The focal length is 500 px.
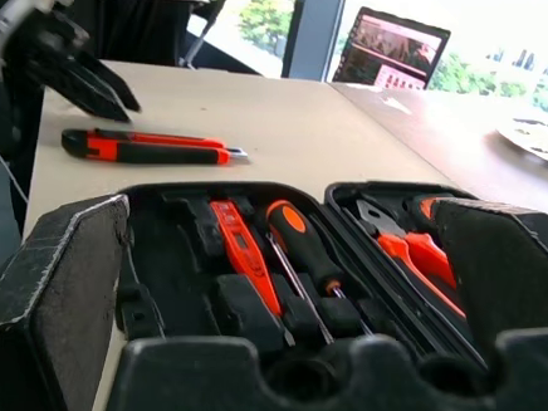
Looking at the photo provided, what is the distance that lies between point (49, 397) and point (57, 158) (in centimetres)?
34.0

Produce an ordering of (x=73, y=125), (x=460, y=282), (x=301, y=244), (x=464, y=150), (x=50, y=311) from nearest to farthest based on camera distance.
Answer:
(x=50, y=311) < (x=460, y=282) < (x=301, y=244) < (x=73, y=125) < (x=464, y=150)

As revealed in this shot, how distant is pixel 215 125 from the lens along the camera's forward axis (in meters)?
0.513

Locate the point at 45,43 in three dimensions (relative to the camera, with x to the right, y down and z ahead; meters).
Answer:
(-0.180, -0.129, 0.379)

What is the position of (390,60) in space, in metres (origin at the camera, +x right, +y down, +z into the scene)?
(0.261, -0.327, 1.122)

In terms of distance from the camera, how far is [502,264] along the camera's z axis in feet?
0.260

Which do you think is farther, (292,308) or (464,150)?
(464,150)

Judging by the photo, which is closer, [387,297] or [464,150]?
[387,297]

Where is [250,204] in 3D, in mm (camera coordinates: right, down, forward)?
(-16, -1, 343)

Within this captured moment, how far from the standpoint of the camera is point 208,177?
39.8cm

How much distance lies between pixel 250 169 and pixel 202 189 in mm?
105

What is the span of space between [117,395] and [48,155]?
1.186ft

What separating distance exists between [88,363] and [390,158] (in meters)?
0.489

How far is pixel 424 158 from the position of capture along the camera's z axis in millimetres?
552

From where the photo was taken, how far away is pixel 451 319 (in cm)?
25.3

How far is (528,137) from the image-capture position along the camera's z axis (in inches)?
27.43

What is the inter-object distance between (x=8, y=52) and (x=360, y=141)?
0.364 meters

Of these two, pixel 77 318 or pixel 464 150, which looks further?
pixel 464 150

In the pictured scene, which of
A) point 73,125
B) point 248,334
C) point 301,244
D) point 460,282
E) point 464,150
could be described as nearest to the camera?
point 460,282

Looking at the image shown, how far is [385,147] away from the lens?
56.1 centimetres

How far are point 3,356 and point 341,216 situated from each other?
282 mm

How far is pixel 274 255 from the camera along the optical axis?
0.287 meters

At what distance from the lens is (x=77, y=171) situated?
359 mm
